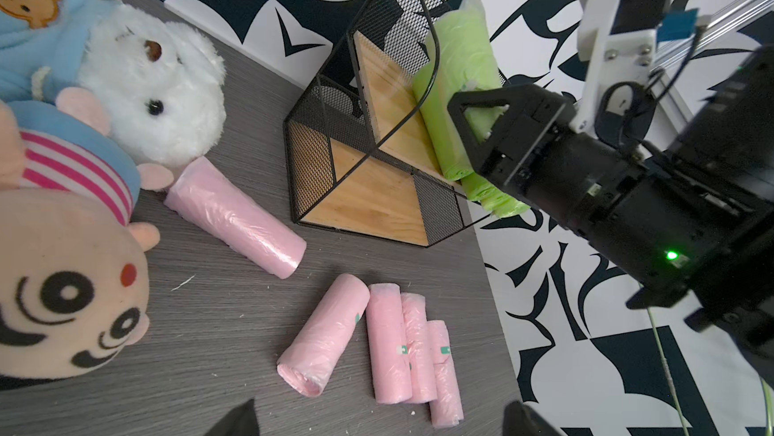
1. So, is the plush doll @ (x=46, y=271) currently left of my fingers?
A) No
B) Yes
B
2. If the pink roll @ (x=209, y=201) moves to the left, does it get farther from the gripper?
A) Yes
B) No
A
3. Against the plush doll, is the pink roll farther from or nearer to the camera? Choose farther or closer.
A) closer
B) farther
B
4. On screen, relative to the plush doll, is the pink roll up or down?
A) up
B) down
A
